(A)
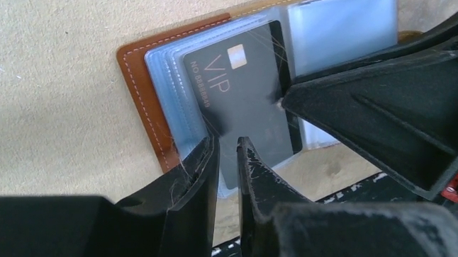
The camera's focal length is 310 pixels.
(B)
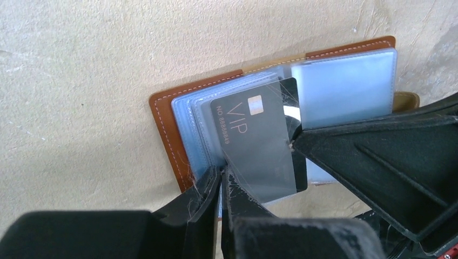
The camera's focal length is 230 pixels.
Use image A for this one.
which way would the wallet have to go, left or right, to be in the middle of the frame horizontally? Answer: left
